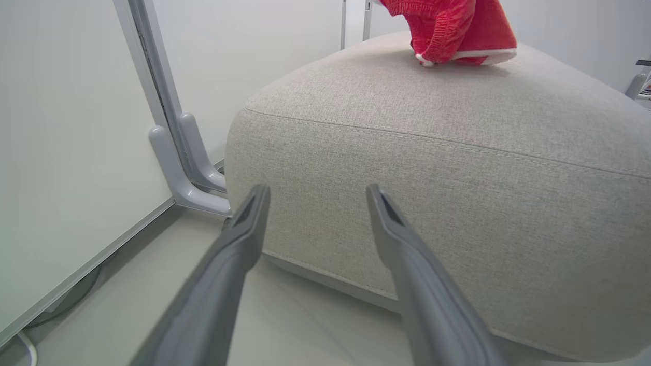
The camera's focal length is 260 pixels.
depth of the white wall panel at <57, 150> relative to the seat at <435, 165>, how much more 119 millimetres more distance.
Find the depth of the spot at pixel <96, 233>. The depth is 440 millimetres.
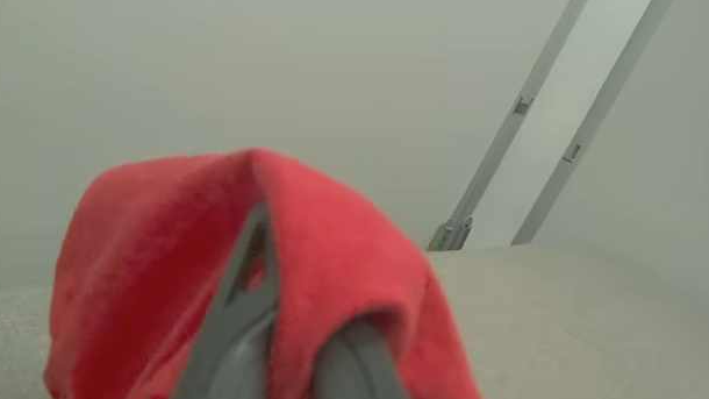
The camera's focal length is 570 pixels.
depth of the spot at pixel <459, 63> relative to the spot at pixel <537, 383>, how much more 495 millimetres more distance.
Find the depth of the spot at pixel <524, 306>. The depth is 579 millimetres.
